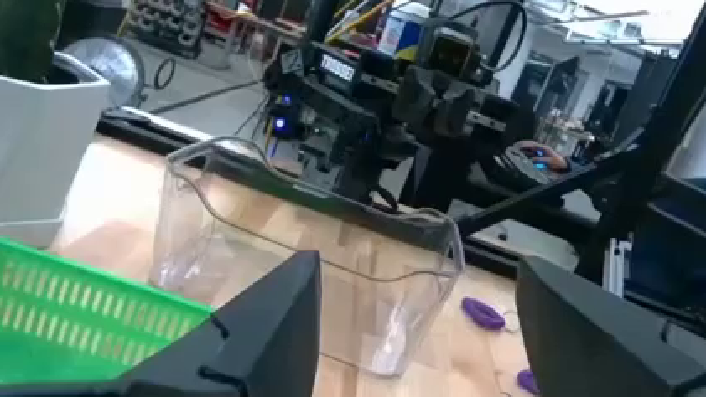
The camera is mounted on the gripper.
- how far r the fingers from the green tray at x=5, y=314
In millimetres, please. Answer in a sentence.
- The distance separating the green tray at x=5, y=314 from the fingertips is 334 millimetres.
